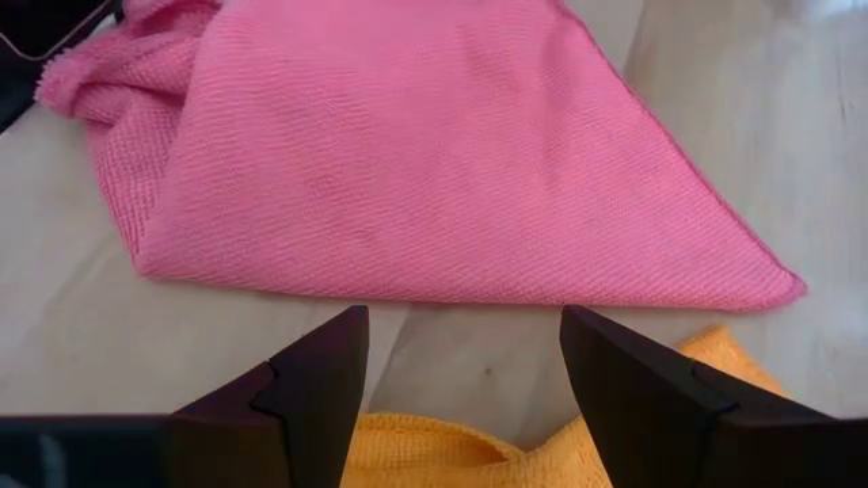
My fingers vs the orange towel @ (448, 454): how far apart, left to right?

0.5 centimeters left

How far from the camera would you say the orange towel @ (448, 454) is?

12.3 centimeters

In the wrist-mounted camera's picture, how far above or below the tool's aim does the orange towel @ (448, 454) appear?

4.2 centimeters down

